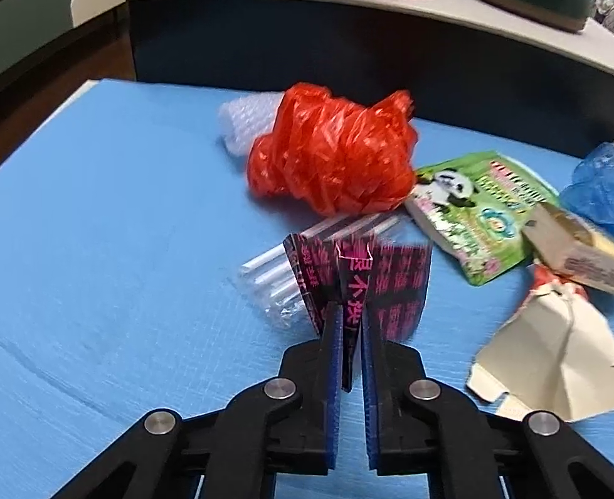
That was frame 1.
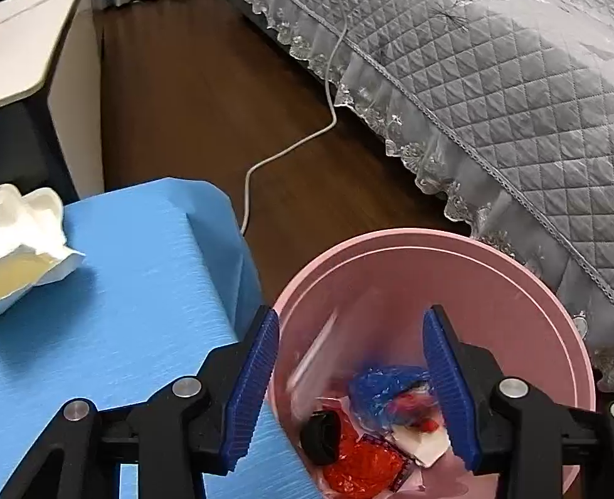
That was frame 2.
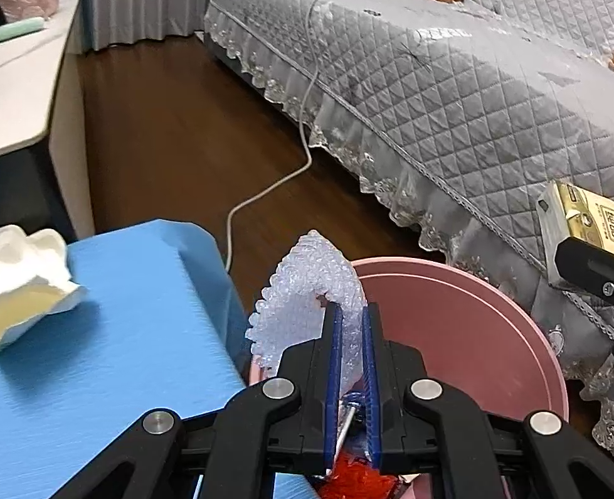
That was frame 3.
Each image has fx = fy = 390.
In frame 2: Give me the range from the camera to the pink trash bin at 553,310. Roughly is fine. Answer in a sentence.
The estimated depth of the pink trash bin at 553,310 from the camera is 269 mm.
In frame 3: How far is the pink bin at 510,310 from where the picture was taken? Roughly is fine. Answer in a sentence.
Seen from the camera, the pink bin at 510,310 lies at a depth of 312 mm.
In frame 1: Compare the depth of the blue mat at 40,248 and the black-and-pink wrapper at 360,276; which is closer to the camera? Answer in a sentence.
Weighing the blue mat at 40,248 against the black-and-pink wrapper at 360,276 for camera distance, the nearer is the black-and-pink wrapper.
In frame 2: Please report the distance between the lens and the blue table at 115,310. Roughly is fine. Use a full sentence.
The camera's distance to the blue table at 115,310 comes out to 208 mm.
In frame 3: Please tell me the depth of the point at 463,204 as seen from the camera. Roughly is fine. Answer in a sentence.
From the lens, the point at 463,204 is about 565 mm away.
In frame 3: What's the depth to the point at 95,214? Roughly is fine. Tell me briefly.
The point at 95,214 is at a depth of 769 mm.
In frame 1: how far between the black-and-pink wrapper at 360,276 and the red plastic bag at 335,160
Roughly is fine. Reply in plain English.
Straight-line distance, the black-and-pink wrapper at 360,276 to the red plastic bag at 335,160: 85 mm.
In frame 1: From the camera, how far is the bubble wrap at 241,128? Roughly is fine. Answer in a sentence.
The bubble wrap at 241,128 lies at roughly 251 mm from the camera.
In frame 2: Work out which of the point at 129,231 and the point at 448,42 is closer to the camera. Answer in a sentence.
Comparing the point at 129,231 with the point at 448,42, the nearer to the camera is the point at 129,231.
